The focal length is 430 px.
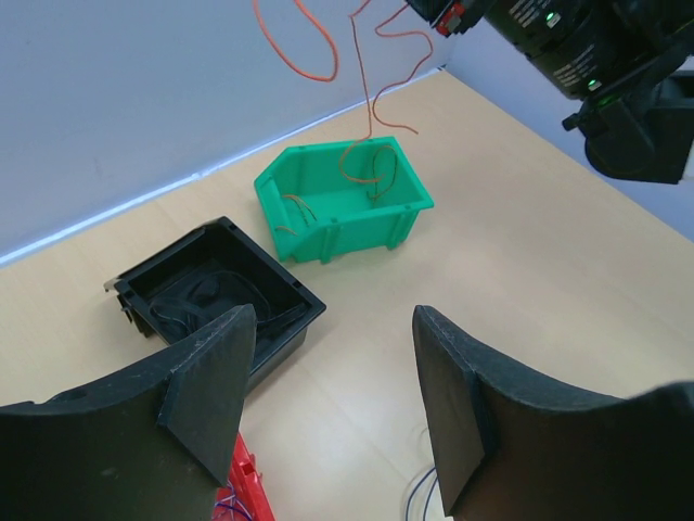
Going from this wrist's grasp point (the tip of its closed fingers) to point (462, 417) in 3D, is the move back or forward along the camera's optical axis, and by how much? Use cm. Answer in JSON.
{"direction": "back", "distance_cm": 6.7}

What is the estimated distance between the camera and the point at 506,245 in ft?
1.89

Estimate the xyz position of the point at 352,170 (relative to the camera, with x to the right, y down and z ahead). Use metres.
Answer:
(0.004, -0.124, 0.549)

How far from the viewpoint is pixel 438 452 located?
4.19 inches

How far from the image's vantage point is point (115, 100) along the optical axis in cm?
40.4

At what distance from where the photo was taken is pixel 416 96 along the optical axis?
0.74 meters

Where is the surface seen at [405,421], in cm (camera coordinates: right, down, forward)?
(5.4, 15.2, 41.4)

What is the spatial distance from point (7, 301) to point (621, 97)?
551 millimetres

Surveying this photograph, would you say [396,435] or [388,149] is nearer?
[396,435]

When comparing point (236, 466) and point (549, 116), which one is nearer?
point (236, 466)

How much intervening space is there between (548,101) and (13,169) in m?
0.77

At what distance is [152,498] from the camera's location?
0.238 ft

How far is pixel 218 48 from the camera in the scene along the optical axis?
44.4cm

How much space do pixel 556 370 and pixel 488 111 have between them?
0.48m

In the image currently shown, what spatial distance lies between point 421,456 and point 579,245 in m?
0.39

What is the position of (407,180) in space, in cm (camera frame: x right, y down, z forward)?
(6.8, -10.2, 50.7)

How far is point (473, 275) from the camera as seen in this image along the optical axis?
0.54 metres

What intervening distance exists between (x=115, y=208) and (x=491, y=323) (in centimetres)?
46.1

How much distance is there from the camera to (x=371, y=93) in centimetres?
70.7

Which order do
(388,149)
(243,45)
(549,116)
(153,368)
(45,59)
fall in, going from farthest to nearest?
(549,116) > (388,149) > (243,45) > (45,59) > (153,368)

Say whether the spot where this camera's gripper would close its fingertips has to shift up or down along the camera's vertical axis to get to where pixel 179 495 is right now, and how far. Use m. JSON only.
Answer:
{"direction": "down", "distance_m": 0.029}

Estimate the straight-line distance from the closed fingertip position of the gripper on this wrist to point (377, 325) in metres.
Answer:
0.33

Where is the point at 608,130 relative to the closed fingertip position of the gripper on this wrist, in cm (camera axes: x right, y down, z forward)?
(18.6, -11.0, 14.2)

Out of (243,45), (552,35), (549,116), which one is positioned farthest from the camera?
(549,116)

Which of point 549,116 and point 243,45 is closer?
point 243,45

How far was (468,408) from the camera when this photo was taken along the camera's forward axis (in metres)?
0.08

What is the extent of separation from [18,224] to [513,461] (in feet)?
1.68
